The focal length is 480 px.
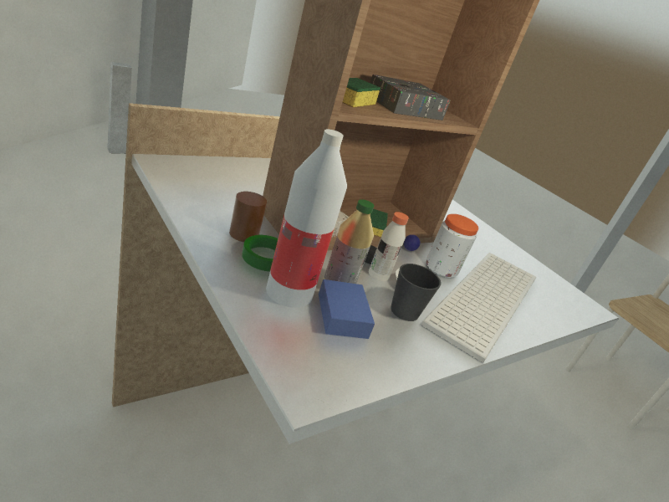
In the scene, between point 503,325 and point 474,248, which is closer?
point 503,325

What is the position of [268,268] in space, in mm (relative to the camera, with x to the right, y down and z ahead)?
(-128, 35, 930)

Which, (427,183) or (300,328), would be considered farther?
(427,183)

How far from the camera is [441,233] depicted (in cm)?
107.2

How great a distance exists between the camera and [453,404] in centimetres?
212.6

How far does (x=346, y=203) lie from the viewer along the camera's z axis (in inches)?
49.69

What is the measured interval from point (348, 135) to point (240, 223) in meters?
0.354

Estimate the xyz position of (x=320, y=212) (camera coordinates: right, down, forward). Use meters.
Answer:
(-0.022, -0.060, 0.764)

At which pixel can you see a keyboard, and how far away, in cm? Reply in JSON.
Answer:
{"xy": [480, 306], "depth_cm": 100.4}

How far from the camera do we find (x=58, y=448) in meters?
1.491

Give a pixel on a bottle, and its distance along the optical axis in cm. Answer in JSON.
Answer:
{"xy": [308, 224], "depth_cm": 77.4}

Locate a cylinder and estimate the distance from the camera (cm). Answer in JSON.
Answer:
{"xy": [247, 215], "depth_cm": 96.7}

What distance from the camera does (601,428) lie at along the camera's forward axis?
225.6 centimetres

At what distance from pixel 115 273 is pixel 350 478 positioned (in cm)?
140.5

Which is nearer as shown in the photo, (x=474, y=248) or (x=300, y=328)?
(x=300, y=328)

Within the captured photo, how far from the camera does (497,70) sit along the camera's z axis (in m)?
1.036

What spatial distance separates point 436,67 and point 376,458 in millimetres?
1358

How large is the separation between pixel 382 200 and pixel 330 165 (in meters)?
0.603

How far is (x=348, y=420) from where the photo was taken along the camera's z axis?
70.6 centimetres

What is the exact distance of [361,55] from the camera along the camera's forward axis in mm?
1041
